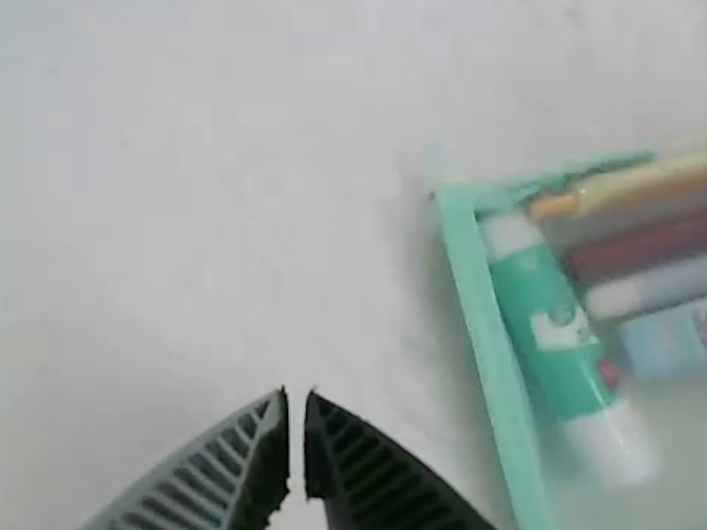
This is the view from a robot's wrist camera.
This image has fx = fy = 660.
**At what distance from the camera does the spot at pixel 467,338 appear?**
8.9 inches

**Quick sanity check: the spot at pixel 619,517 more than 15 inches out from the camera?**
Nope

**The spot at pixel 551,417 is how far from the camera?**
8.4 inches

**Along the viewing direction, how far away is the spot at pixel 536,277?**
8.2 inches

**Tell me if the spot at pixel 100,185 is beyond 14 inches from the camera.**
Nope

